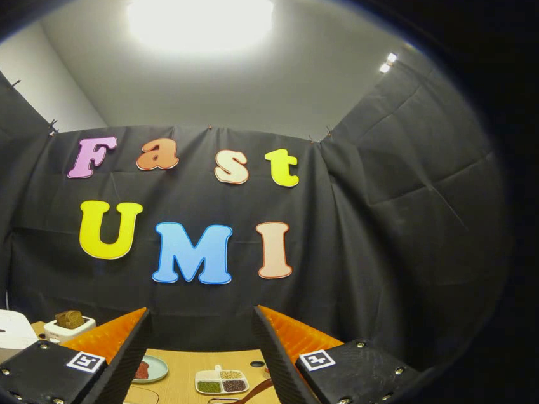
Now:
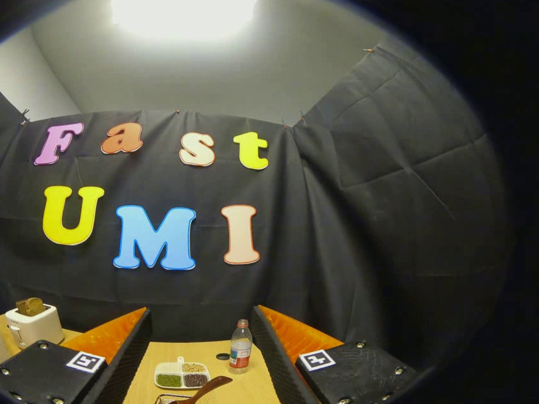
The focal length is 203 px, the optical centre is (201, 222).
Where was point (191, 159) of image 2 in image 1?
[226, 176]
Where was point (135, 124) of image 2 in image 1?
[169, 141]
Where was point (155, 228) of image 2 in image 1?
[194, 244]
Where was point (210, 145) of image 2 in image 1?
[243, 163]
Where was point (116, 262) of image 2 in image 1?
[155, 277]
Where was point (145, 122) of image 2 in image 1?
[178, 138]
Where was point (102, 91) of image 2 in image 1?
[127, 104]
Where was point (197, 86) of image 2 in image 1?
[221, 99]
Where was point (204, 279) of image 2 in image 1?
[240, 293]
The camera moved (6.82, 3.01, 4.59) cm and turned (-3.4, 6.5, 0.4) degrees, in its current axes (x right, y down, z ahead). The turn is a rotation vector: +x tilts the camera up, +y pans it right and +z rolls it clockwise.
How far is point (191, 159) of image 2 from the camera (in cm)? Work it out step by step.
In image 1: (226, 176)
Lens distortion: too large to triangulate
Depth ≈ 105.3 cm
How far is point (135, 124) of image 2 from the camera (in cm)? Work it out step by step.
In image 1: (169, 141)
Lens distortion: too large to triangulate
Depth ≈ 105.4 cm
